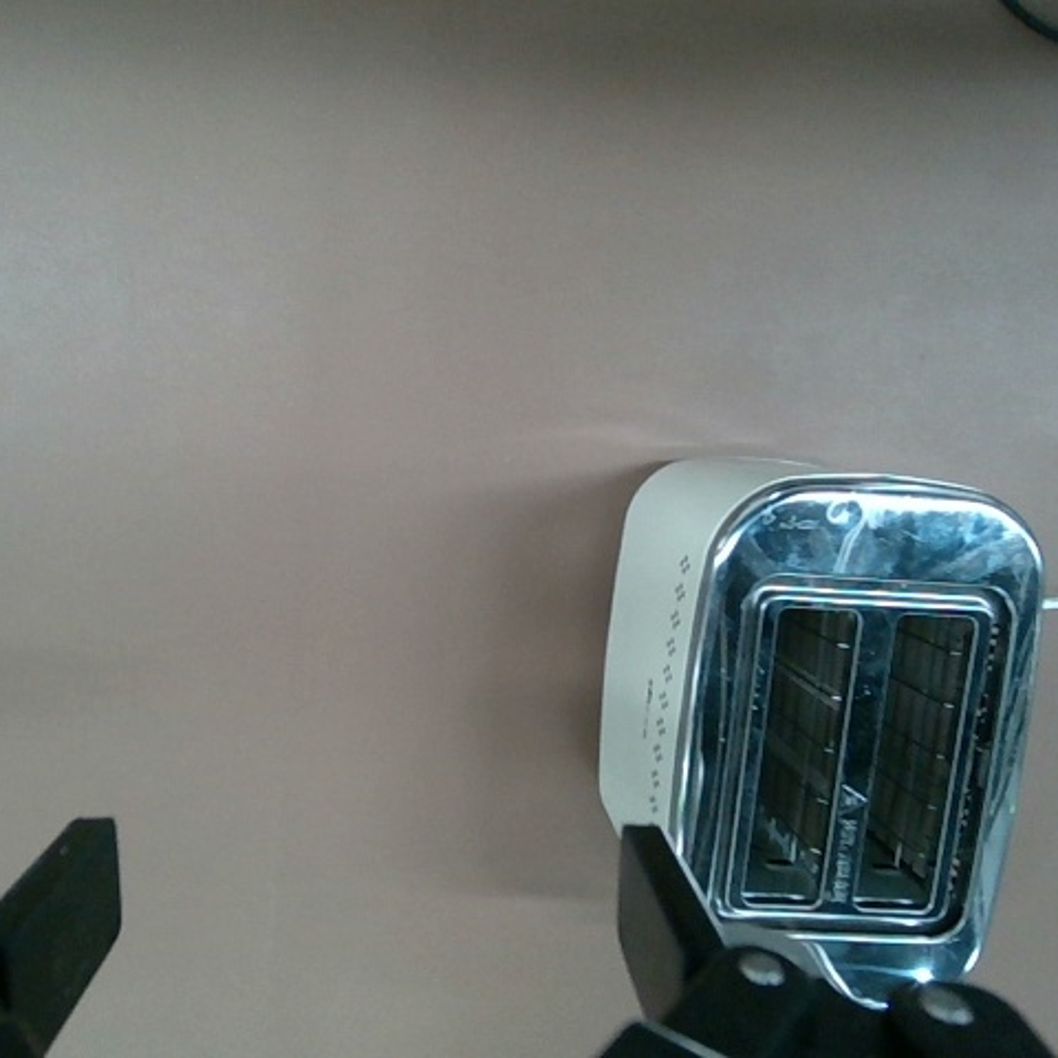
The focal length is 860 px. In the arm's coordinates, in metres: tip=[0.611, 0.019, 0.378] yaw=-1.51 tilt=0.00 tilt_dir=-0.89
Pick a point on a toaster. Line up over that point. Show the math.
Toaster: pixel (821, 651)
Spot straight below the gripper: (408, 559)
Error right in the picture ≈ 0.189 m
Error up in the picture ≈ -0.023 m
Picture right, in the arm's axes = (cos(yaw), sin(yaw)) = (cos(-1.51), sin(-1.51)) = (0.061, -0.998)
Picture up, in the arm's axes = (-sin(yaw), cos(yaw)) = (0.998, 0.061)
Move = error right * picture right + error up * picture up = 0.189 * (0.061, -0.998) + (-0.023) * (0.998, 0.061) = (-0.011, -0.190) m
New position = tip + move = (0.611, 0.019) + (-0.011, -0.190) = (0.600, -0.171) m
Length of the move = sqrt((-0.011)^2 + (-0.190)^2) = 0.190 m
Lined up before the move (within 0.02 m)? 0.190 >= 0.02, so no
